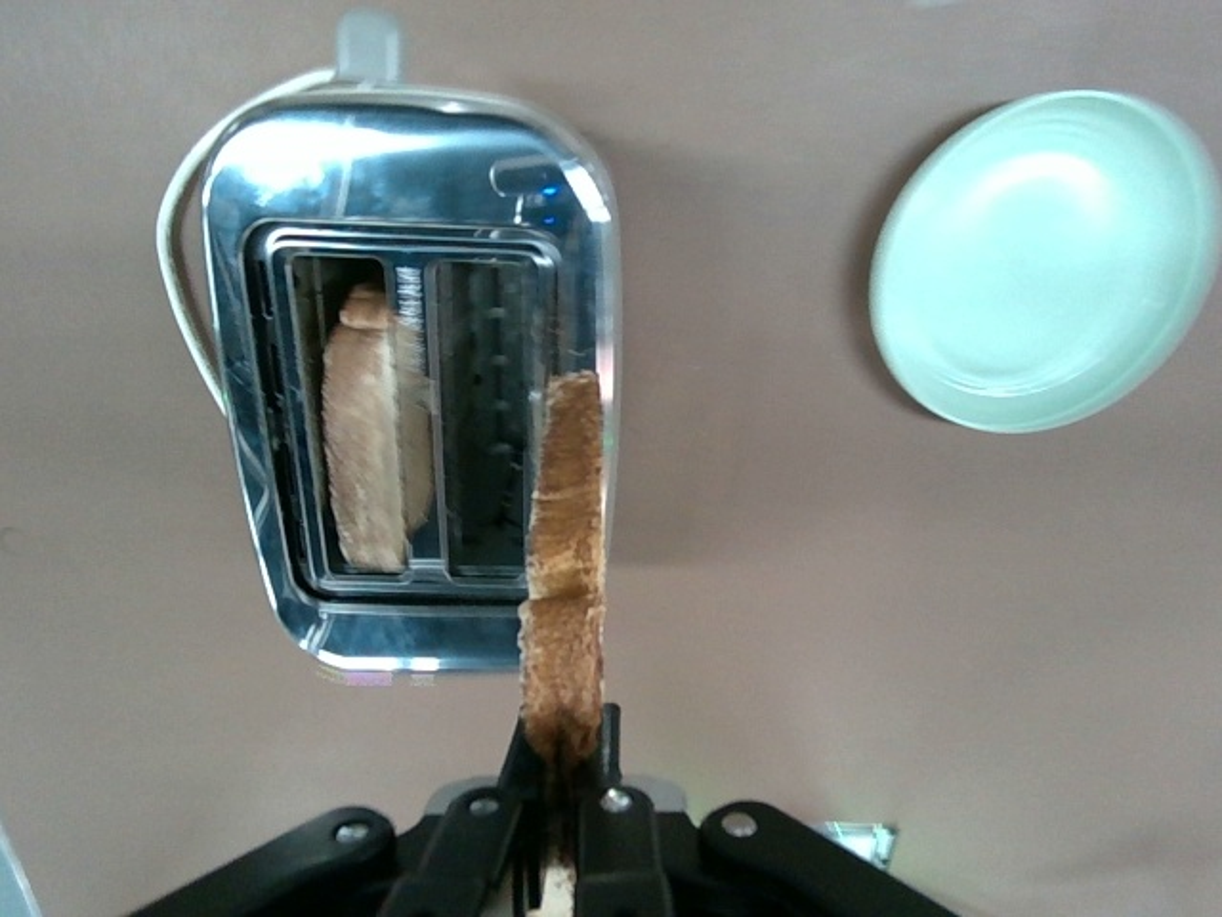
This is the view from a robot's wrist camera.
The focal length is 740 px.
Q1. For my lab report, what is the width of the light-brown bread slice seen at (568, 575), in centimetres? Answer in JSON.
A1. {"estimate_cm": 1.5}

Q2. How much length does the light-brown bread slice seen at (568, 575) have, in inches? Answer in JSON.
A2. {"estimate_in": 3.3}

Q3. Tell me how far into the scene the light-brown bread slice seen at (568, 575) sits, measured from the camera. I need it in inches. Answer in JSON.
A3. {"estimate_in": 5.5}

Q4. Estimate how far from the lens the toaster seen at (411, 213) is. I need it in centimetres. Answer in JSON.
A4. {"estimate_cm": 25.9}

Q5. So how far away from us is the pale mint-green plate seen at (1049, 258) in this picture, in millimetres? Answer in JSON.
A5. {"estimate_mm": 449}

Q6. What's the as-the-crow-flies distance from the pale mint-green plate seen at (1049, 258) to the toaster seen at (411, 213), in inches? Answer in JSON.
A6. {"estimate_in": 15.3}

